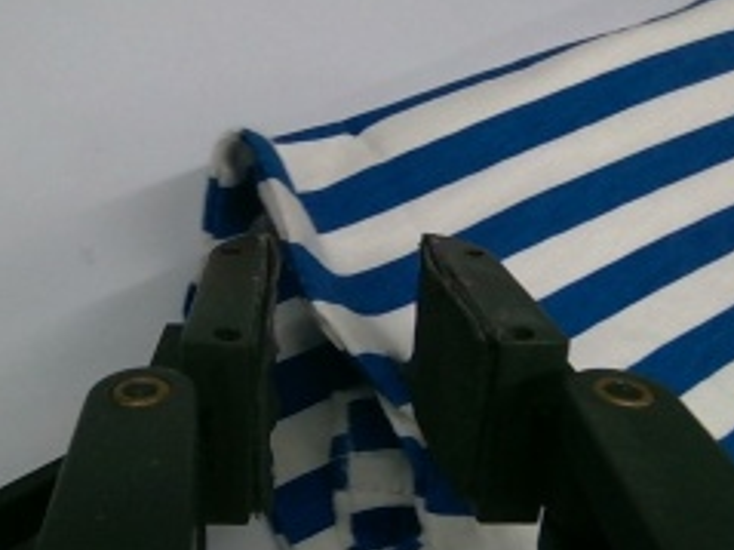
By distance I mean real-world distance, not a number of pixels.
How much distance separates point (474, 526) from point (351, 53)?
0.105m

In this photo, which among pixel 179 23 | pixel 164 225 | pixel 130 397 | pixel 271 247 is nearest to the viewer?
pixel 130 397

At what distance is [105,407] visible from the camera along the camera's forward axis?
0.207 feet

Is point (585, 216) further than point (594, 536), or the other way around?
point (585, 216)

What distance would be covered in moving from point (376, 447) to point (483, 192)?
6.0 centimetres

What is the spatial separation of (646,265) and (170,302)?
0.097 meters

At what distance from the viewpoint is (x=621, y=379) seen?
7.6cm

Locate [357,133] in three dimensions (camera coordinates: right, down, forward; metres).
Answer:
(-0.002, -0.030, 0.142)

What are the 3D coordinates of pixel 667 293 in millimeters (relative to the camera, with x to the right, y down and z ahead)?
(60, 4, 141)

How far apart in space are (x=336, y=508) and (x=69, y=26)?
11.1cm

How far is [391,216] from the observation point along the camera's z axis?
0.134m

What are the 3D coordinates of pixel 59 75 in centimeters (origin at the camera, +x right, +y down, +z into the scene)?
(-6.2, -4.0, 12.9)

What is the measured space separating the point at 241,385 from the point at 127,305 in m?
0.049

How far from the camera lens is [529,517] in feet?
0.270

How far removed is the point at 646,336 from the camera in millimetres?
135

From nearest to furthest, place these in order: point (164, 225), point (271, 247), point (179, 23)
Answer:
point (271, 247) < point (164, 225) < point (179, 23)

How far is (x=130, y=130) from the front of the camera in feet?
0.420

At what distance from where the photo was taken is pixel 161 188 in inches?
4.90

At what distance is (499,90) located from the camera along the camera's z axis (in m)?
0.153

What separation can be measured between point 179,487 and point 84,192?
3.22 inches

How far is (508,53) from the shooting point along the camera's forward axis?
6.53 inches

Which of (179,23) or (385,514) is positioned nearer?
(385,514)

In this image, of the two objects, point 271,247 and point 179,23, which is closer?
point 271,247
